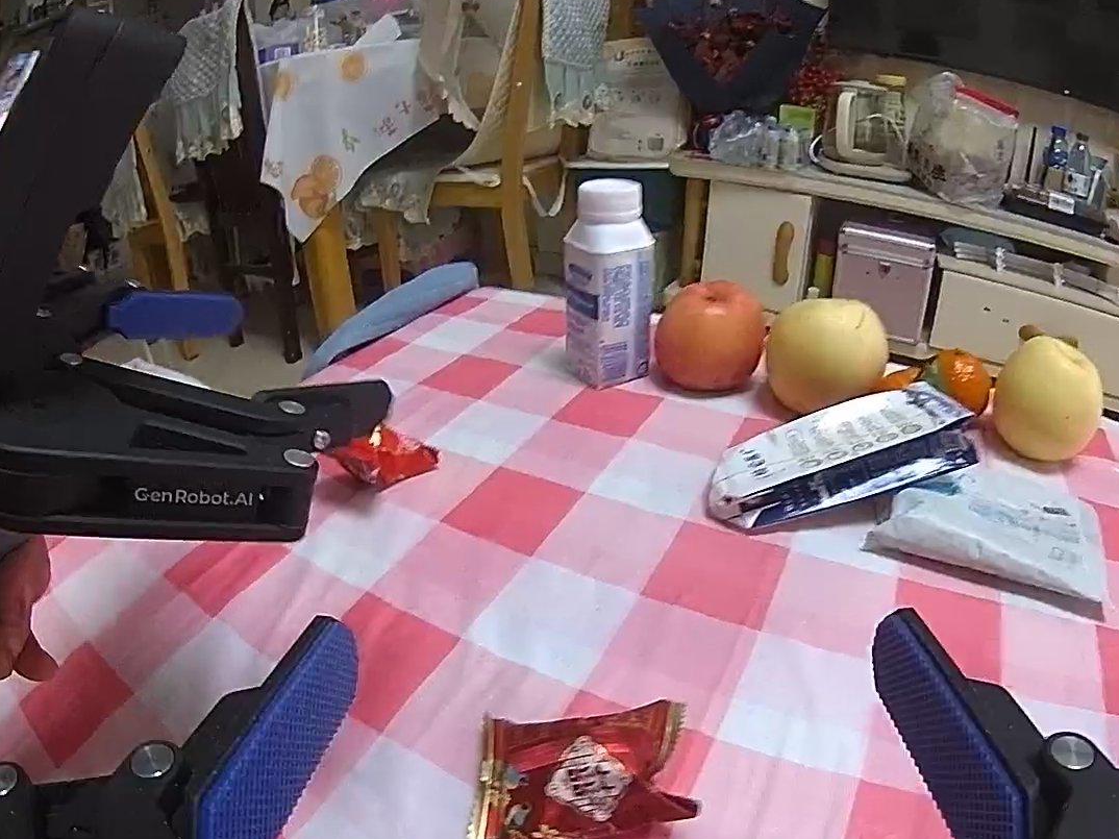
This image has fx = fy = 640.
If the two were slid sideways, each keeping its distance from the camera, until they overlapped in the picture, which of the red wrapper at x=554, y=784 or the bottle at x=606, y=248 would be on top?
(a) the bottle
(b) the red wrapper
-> (b)
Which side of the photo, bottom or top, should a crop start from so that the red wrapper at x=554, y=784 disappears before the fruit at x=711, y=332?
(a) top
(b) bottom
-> (b)
